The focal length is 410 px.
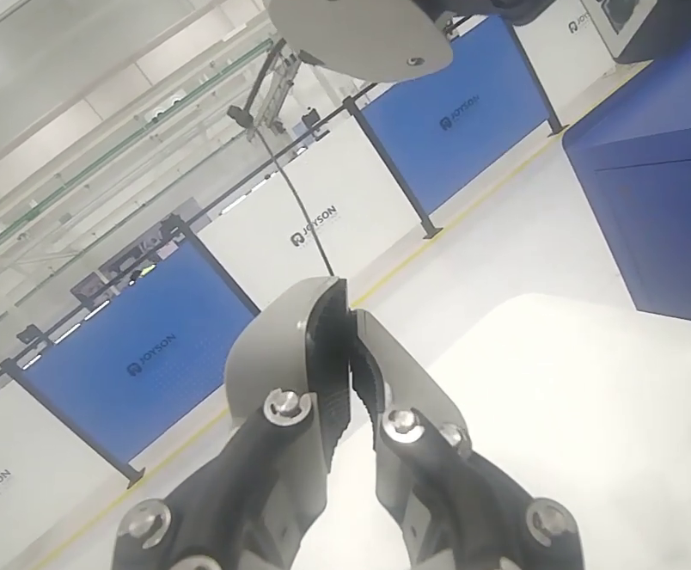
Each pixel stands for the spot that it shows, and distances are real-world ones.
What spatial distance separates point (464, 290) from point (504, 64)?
2128 mm

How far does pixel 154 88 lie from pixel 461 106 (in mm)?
3272

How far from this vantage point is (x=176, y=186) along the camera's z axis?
4836mm

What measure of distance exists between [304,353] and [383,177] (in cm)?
320.6

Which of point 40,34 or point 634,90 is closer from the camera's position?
point 634,90

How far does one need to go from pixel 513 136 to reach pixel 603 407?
3.52 m

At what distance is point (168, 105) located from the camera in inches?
185.97

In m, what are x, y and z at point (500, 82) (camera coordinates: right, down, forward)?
(1.218, -1.592, 3.298)

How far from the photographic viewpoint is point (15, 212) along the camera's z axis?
4470mm

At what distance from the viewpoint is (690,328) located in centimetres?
33.9

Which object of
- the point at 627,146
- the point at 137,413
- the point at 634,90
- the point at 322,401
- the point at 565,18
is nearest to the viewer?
the point at 322,401

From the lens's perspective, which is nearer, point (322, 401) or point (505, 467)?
point (322, 401)

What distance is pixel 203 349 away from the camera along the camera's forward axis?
297.0cm

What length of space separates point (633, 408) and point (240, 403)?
1.127 feet

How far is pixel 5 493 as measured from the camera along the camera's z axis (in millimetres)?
2672

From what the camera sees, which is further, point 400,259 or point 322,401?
point 400,259

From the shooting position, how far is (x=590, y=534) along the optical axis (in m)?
0.26

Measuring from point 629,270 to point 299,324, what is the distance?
52.8cm

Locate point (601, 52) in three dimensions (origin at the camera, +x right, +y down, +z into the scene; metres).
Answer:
(2.177, -1.982, 3.508)

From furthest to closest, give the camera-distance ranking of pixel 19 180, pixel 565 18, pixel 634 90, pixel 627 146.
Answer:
pixel 19 180 → pixel 565 18 → pixel 634 90 → pixel 627 146

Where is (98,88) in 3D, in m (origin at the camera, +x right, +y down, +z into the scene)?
(-2.555, -2.034, 4.344)

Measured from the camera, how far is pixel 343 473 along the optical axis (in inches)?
18.57

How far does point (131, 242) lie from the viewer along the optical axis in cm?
461.3
